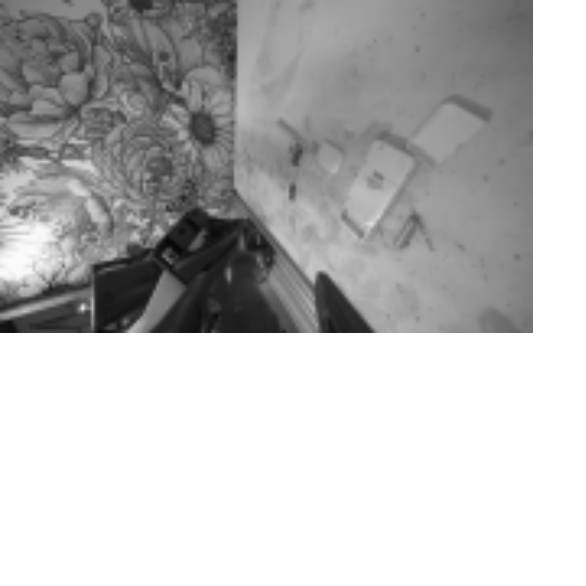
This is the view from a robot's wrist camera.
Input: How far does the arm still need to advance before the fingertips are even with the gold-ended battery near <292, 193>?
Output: 12.4 inches
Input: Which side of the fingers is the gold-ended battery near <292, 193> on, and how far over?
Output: 3.1 inches right
